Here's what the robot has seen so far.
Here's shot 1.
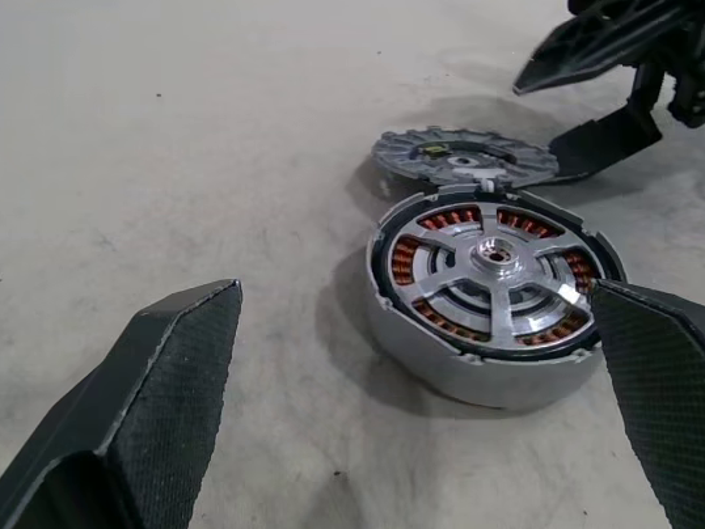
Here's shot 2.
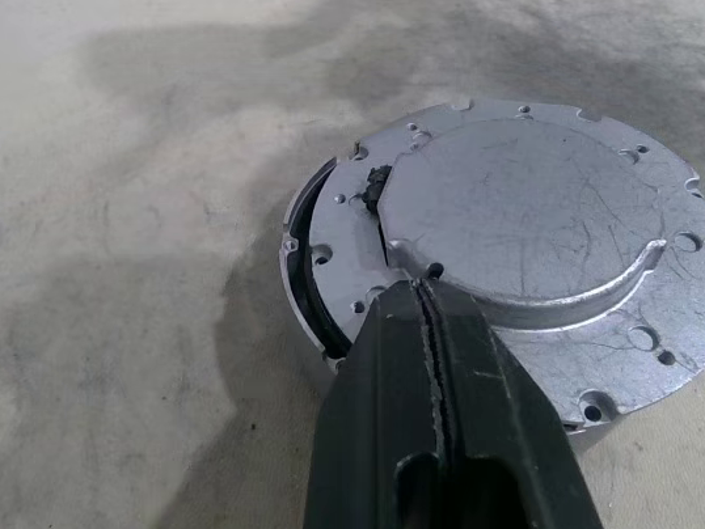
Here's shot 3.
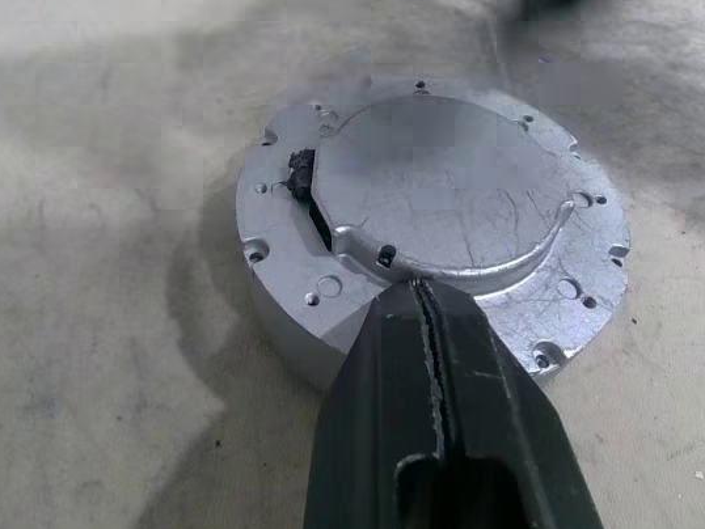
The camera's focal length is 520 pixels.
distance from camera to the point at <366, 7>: 9.7 inches.
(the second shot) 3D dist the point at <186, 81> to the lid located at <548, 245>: 6.4 inches.
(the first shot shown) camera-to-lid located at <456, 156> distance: 10.2 inches.
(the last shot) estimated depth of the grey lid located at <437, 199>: 4.4 inches.
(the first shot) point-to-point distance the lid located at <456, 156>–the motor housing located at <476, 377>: 5.2 inches.
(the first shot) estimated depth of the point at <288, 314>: 8.3 inches.
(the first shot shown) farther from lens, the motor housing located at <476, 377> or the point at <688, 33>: The point at <688, 33>.
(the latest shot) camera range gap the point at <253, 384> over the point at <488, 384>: 2.8 inches.
